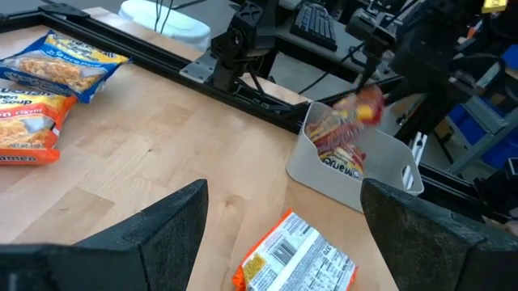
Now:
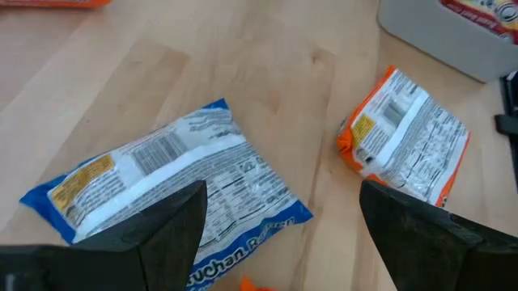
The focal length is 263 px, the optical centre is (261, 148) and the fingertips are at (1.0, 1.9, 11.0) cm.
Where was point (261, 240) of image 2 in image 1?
out of view
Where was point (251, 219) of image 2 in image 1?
out of view
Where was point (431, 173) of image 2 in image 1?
out of view
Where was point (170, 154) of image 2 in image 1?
out of view
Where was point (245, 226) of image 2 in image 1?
out of view
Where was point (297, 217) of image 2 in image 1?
out of view
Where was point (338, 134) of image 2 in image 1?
[234, 273]
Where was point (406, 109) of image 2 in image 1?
[297, 248]
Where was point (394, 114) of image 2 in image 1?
[285, 253]
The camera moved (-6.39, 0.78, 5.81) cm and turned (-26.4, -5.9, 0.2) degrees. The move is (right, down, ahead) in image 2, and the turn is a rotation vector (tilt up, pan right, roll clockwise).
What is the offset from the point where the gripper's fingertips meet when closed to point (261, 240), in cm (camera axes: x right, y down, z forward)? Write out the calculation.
Same point in image 1: out of view, so can't triangulate
Estimated depth ~ 16.6 cm
Right of the camera = (x - centre x) * depth / focal length = (261 - 261) * 16.6 / 263 = 0.0 cm
Down from the camera = (y - centre y) * depth / focal length = (240 - 148) * 16.6 / 263 = 5.8 cm
From the fingertips = (right, down, depth) - fingertips = (0.0, 5.8, 16.6) - (1.0, 1.9, 11.0) = (-1.0, 3.9, 5.6) cm
Between the fingers? no
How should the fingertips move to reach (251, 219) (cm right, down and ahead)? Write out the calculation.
Same point in image 1: out of view, so can't triangulate
Estimated depth ~ 15.5 cm
Right of the camera = (x - centre x) * depth / focal length = (251 - 261) * 15.5 / 263 = -0.6 cm
Down from the camera = (y - centre y) * depth / focal length = (219 - 148) * 15.5 / 263 = 4.2 cm
From the fingertips = (right, down, depth) - fingertips = (-0.6, 4.2, 15.5) - (1.0, 1.9, 11.0) = (-1.6, 2.3, 4.5) cm
Between the fingers? no
